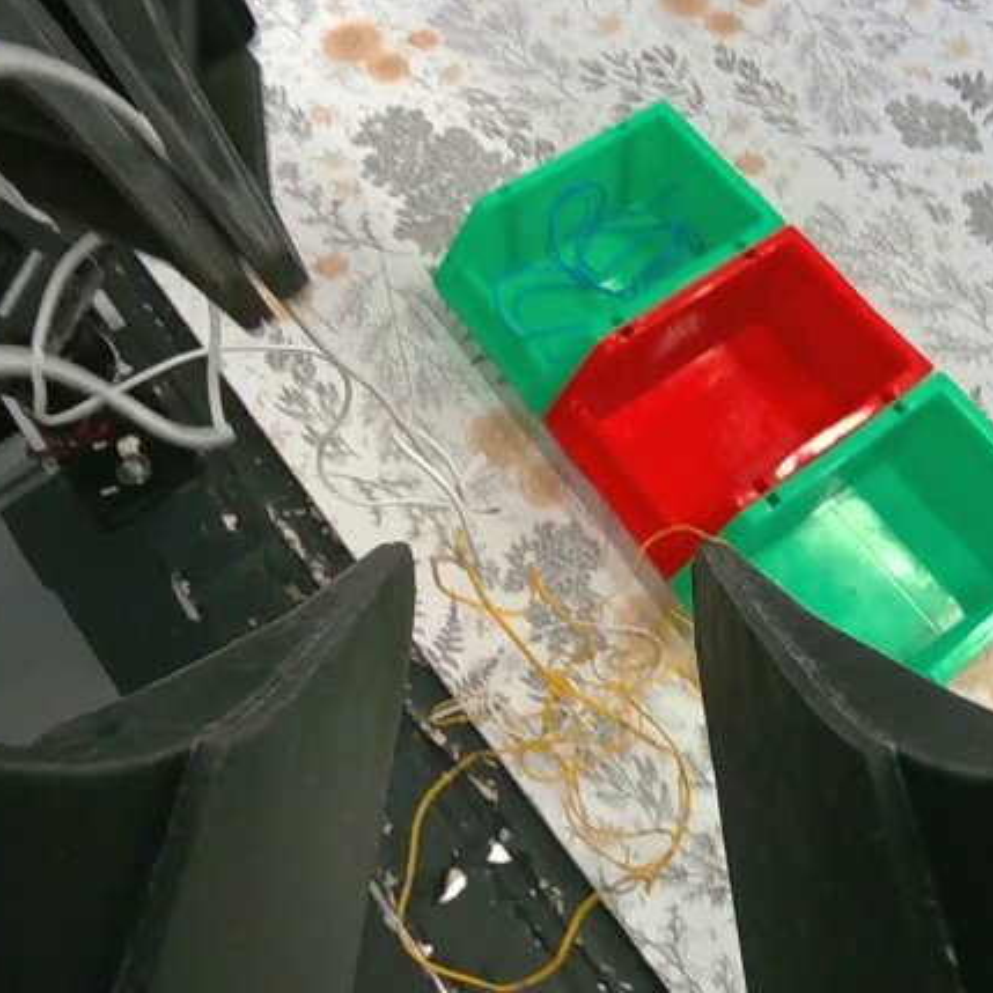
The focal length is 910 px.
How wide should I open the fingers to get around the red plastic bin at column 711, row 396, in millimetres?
118 mm
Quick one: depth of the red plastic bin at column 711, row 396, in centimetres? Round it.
57 cm
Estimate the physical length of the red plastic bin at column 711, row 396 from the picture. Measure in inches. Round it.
7 in
